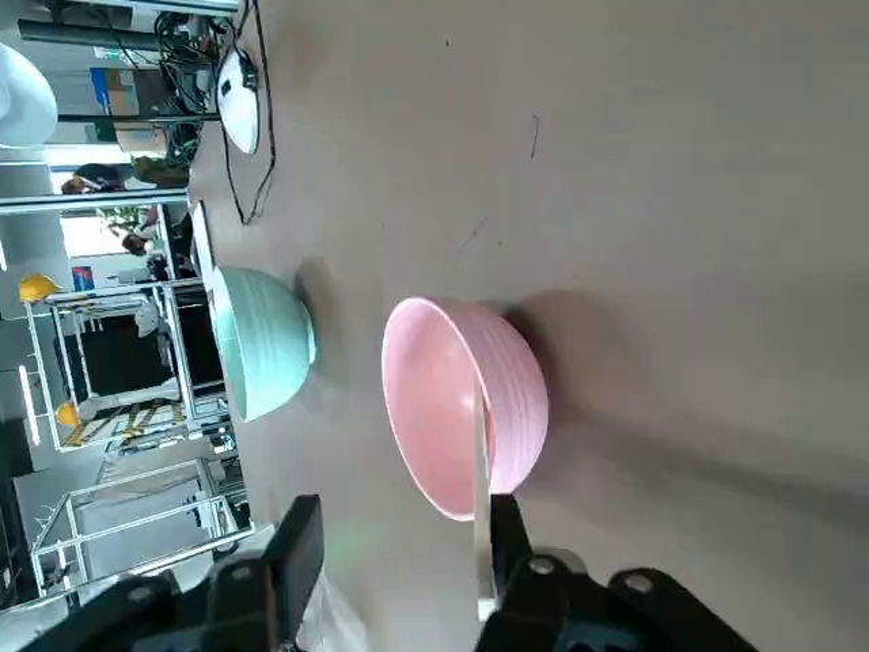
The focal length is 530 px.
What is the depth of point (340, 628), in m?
0.846
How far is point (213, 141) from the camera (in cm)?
110.8
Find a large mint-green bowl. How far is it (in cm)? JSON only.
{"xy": [264, 332], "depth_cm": 59.2}
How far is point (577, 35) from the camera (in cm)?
22.4
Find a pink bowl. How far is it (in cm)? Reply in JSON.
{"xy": [444, 342], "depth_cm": 32.1}
